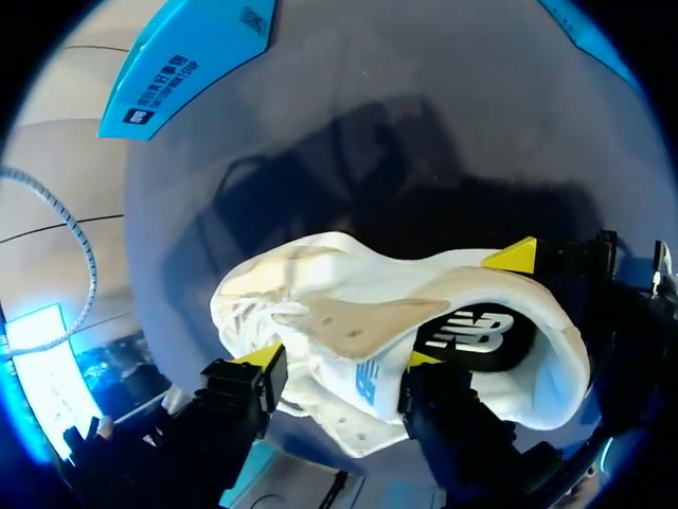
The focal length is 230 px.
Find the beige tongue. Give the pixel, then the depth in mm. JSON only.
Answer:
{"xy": [366, 318], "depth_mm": 86}

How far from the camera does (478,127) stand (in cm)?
12.8

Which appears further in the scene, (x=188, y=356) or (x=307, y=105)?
(x=188, y=356)

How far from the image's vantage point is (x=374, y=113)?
0.157 m

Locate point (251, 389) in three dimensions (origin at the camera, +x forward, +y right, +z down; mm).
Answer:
(66, -31, 46)

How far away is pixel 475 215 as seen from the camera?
0.145 m

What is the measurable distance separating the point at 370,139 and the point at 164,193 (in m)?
0.350

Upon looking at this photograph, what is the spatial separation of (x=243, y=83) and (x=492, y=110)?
0.275 meters

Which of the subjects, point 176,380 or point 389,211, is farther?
point 176,380

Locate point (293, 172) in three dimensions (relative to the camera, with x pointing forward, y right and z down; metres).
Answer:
(0.194, -0.040, -0.081)

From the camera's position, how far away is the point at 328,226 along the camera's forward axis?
0.191 meters

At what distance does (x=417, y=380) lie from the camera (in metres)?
0.075

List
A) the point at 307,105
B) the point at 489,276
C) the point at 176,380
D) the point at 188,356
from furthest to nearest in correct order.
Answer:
1. the point at 176,380
2. the point at 188,356
3. the point at 307,105
4. the point at 489,276

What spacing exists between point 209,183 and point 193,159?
63 millimetres

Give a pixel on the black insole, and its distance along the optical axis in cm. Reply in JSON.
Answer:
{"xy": [482, 333], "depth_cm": 12.3}

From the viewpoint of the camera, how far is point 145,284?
39.0 cm

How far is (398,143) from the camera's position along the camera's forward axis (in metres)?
0.156

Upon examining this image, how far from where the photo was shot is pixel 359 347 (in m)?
0.074

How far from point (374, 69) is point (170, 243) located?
381 mm
